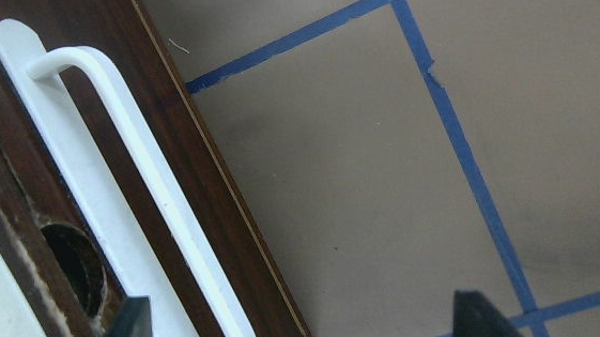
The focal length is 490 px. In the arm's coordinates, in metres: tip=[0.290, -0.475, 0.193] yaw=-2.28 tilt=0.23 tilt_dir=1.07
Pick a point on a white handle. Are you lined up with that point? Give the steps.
White handle: at (32, 69)
Where the gripper would land: (341, 165)
Error right in the image ~ -0.118 m
Error up in the image ~ 0.076 m
Image right, in the arm's axes = (cos(yaw), sin(yaw)) = (cos(-2.28), sin(-2.28)) = (-0.651, -0.759)
Image up, in the arm's axes = (-sin(yaw), cos(yaw)) = (0.759, -0.651)
Move = error right * image right + error up * image up = -0.118 * (-0.651, -0.759) + 0.076 * (0.759, -0.651) = (0.135, 0.040) m
Target = tip + move = (0.290, -0.475) + (0.135, 0.040) = (0.425, -0.435) m
Length of the move = sqrt(0.135**2 + 0.040**2) = 0.141 m
Lined up (within 0.02 m)? 0.141 >= 0.02, so no
